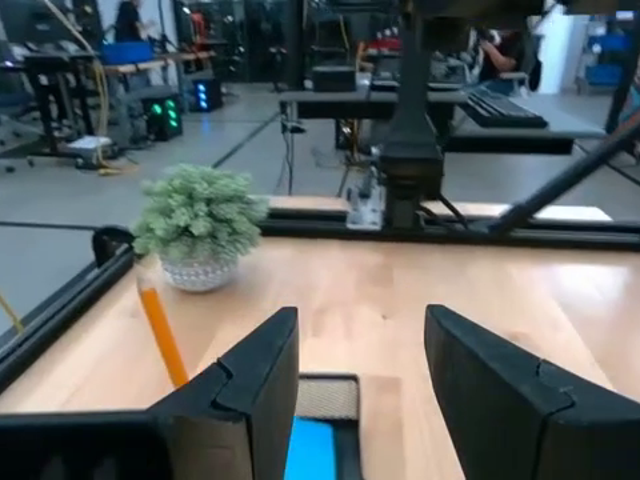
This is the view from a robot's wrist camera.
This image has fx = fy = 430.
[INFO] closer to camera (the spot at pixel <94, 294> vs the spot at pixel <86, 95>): the spot at pixel <94, 294>
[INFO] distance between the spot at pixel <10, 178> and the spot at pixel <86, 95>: 1.07 metres
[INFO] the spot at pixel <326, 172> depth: 3.80 metres
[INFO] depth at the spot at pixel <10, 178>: 3.96 metres
